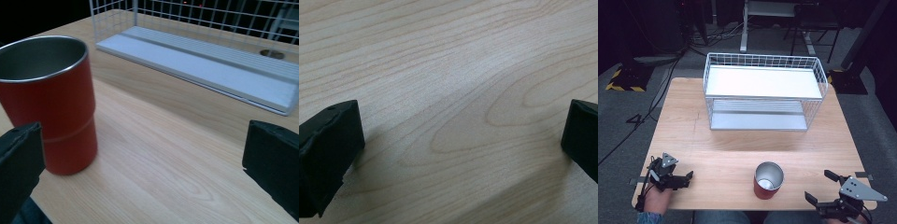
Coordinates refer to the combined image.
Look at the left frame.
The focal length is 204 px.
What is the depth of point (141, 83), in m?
0.369
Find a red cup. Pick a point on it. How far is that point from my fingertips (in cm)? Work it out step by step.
Where the fingertips would meet: at (140, 123), depth ~ 11.2 cm
Red cup: at (45, 100), depth ~ 15.3 cm
Forward = object depth - fingertip depth = 15.3 - 11.2 = 4.1 cm
Right of the fingertips ~ -6.9 cm
Down from the fingertips ~ -1.5 cm
Total distance = sqrt(forward**2 + right**2 + down**2) = sqrt(4.1**2 + (-6.9)**2 + (-1.5)**2) = 8.2 cm
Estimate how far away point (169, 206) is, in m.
0.201
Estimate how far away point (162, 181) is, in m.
0.222
